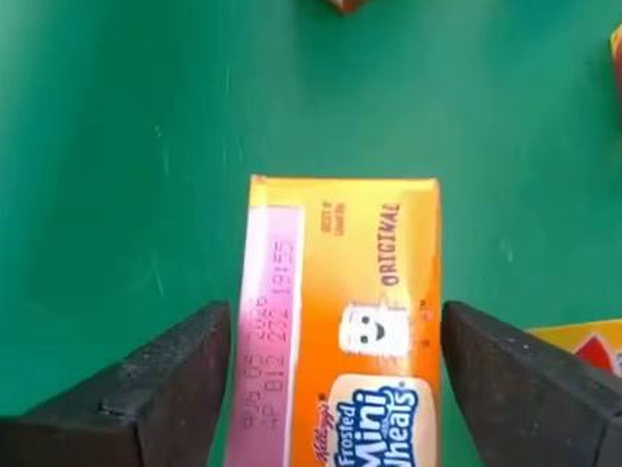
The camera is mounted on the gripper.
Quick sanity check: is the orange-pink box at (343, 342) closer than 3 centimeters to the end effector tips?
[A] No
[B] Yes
[B]
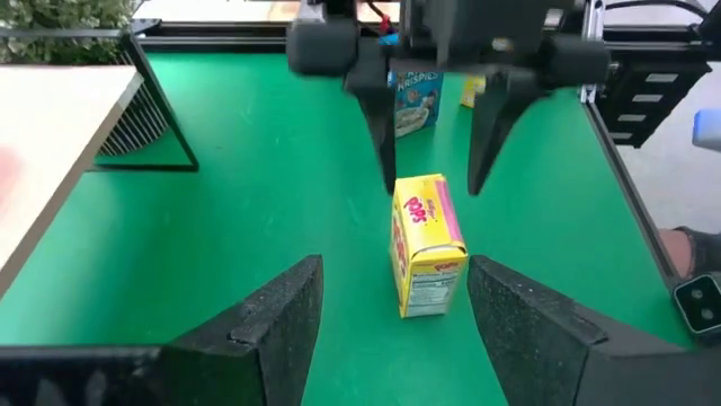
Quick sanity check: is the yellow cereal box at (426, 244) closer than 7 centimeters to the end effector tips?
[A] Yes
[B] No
[B]
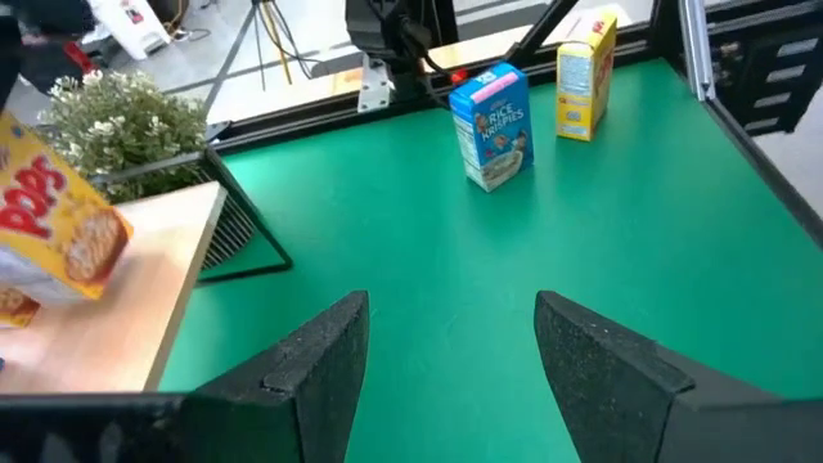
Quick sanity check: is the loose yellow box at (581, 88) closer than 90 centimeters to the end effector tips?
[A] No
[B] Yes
[B]
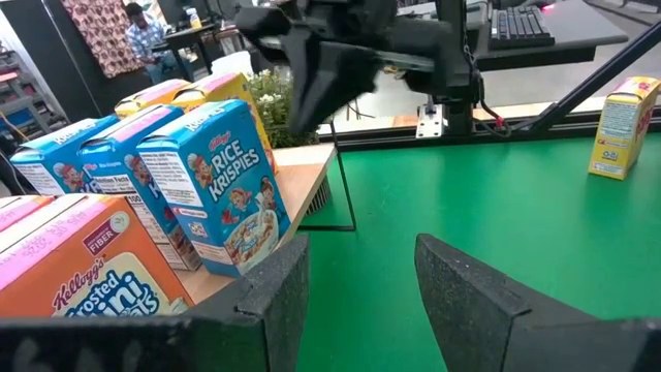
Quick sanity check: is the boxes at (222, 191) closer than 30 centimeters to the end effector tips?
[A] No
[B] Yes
[B]
